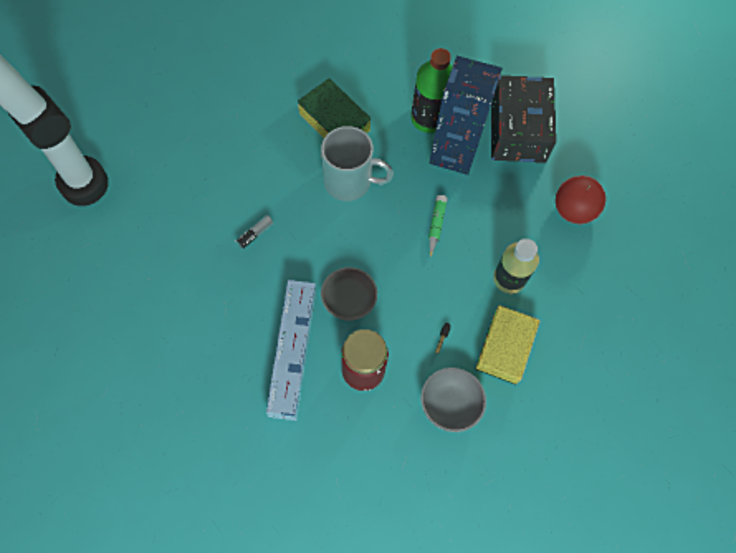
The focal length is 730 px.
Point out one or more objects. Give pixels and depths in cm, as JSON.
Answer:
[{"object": "bottle", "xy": [516, 265], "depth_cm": 106.5}, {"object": "sponge", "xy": [508, 345], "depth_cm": 107.9}, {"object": "box", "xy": [463, 113], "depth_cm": 107.4}]

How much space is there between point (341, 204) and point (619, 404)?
52.3 cm

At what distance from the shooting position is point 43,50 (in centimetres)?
129.4

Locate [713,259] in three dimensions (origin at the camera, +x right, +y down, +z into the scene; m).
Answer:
(0.540, -0.027, 1.177)

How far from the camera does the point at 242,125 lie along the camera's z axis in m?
1.246

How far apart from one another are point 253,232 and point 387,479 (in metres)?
0.431

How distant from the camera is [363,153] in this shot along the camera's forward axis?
118.3cm

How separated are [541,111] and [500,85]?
81mm

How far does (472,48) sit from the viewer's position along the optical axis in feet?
4.322

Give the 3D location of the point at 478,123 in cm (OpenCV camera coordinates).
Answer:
(16.1, -22.4, 108.5)

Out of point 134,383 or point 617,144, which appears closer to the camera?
point 134,383

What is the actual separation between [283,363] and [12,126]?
0.653 metres

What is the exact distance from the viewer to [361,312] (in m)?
1.117

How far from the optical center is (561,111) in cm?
127.2

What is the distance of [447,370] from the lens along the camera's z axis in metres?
1.063

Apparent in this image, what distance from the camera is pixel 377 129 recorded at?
1249 mm
